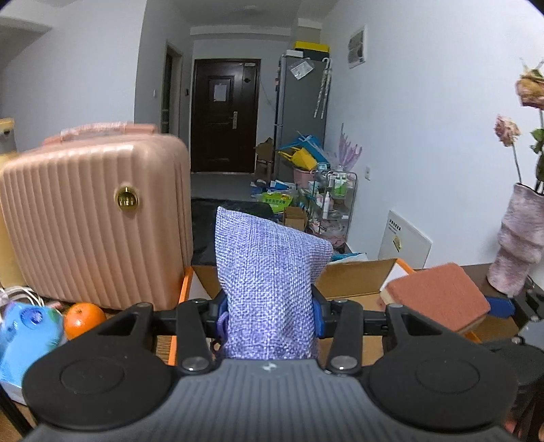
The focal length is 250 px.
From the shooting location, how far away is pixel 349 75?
1.842 metres

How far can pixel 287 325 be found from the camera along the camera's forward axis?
0.106 m

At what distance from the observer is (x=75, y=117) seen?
187.1 cm

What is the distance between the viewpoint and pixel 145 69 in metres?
2.001

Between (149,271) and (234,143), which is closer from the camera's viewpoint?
(149,271)

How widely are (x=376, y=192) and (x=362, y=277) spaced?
130.5 centimetres

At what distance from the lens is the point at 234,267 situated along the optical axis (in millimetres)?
129

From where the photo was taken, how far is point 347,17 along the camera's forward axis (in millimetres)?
1690

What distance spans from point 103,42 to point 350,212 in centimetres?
289.4

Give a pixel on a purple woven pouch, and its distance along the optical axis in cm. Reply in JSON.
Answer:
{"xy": [268, 282], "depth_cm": 12.1}

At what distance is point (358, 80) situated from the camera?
1695 mm

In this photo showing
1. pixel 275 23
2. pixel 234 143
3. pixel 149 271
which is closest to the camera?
pixel 149 271

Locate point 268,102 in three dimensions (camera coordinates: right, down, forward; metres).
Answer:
(-0.040, -2.145, 4.003)

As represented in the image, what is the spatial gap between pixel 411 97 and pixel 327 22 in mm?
2189

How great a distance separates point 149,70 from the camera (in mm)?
2113

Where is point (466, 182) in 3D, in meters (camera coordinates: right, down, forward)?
(0.754, -0.172, 0.756)

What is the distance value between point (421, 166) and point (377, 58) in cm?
90.4

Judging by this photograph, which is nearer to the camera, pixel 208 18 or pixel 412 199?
pixel 412 199
